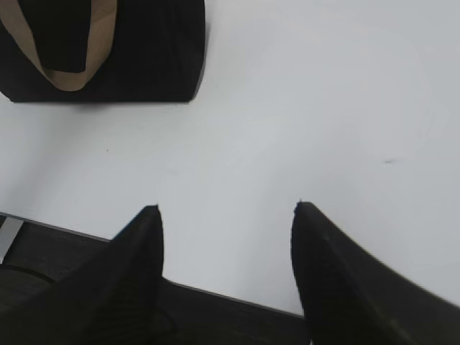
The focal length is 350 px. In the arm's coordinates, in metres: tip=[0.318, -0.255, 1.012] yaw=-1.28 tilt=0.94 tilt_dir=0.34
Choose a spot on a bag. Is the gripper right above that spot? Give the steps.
Bag: pixel (121, 51)
Where the gripper would land: (242, 311)
Offset right in the image ≈ -0.124 m
Offset up in the image ≈ 0.262 m
Image right, in the arm's axes = (cos(yaw), sin(yaw)) = (cos(-1.28), sin(-1.28)) = (0.287, -0.958)
Image up, in the arm's axes = (-sin(yaw), cos(yaw)) = (0.958, 0.287)
Move = offset right · image right + offset up · image up = -0.124 · (0.287, -0.958) + 0.262 · (0.958, 0.287) = (0.215, 0.194) m
New position = tip + move = (0.318, -0.255) + (0.215, 0.194) = (0.533, -0.061) m
Length of the move = √(0.215² + 0.194²) = 0.290 m
Lined up (within 0.02 m)? 0.290 ≥ 0.02, so no
